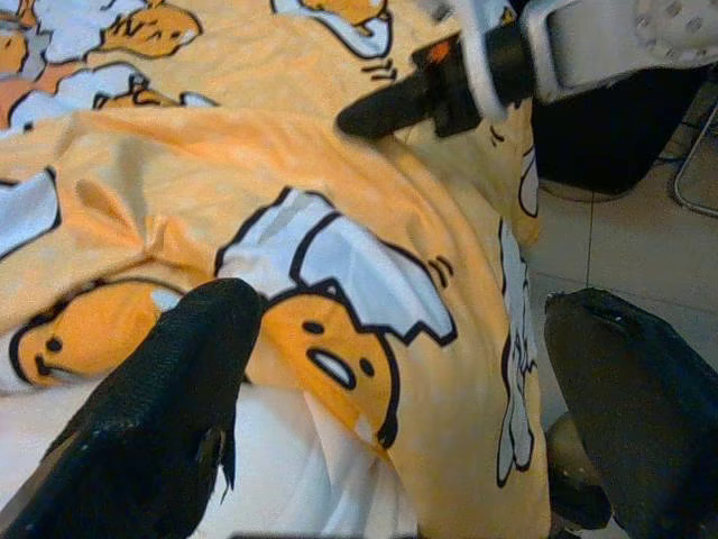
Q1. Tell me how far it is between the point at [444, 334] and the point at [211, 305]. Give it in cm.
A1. Best guess: 23.5 centimetres.

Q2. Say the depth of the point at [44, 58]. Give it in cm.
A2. 48.8 centimetres, roughly.

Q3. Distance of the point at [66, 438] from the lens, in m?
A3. Roughly 0.056 metres.

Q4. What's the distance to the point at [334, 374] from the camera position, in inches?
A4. Roughly 10.2 inches from the viewpoint.

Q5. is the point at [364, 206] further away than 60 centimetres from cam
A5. No.

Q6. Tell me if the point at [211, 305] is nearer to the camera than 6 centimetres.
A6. No.

